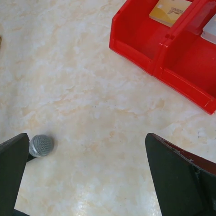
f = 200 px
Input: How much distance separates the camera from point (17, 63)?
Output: ~22.9 inches
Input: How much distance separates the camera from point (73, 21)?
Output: ~21.0 inches
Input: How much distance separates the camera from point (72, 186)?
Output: ~16.1 inches
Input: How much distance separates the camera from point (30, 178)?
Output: ~18.0 inches
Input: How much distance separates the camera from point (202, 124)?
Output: ~13.7 inches
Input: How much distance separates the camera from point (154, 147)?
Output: ~5.2 inches
